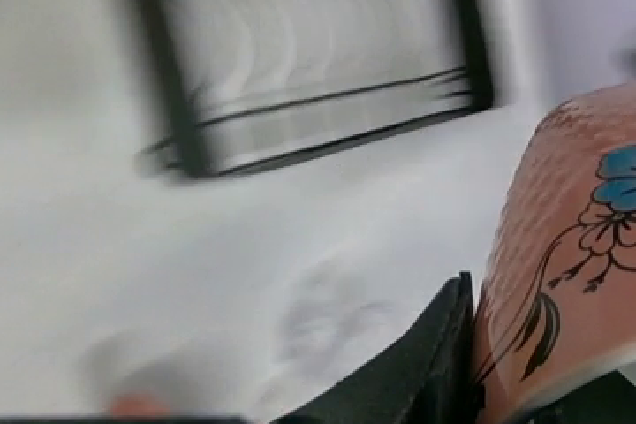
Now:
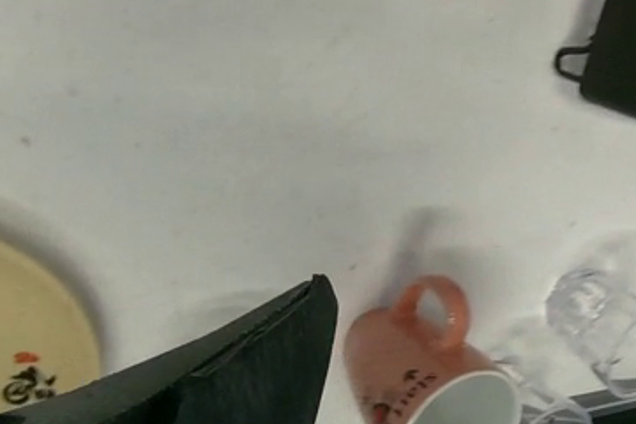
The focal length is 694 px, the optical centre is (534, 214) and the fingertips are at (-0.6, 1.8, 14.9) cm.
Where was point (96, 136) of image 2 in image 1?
out of view
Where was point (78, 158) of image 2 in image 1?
out of view
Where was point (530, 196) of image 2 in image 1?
[200, 282]
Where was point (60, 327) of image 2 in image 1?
out of view
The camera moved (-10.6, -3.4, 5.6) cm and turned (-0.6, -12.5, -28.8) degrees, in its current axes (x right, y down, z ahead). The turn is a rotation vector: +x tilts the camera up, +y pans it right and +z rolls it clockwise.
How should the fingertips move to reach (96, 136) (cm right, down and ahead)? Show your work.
Match in image 1: out of view, so can't triangulate
Depth by eye ≈ 26.2 cm
Right of the camera ≈ -16.8 cm
Down from the camera ≈ -3.0 cm
From the fingertips = (right, down, depth) - fingertips = (-16.8, -3.0, 26.2) - (-0.6, 1.8, 14.9) = (-16.2, -4.8, 11.3) cm
If I closed now, would that point be between the fingertips? no
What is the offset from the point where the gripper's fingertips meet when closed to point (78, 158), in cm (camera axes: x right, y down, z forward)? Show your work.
Match in image 1: out of view, so can't triangulate
Depth by eye ≈ 26.1 cm
Right of the camera ≈ -17.4 cm
Down from the camera ≈ -2.2 cm
From the fingertips = (right, down, depth) - fingertips = (-17.4, -2.2, 26.1) - (-0.6, 1.8, 14.9) = (-16.8, -4.0, 11.2) cm
If I closed now, would that point be between the fingertips? no
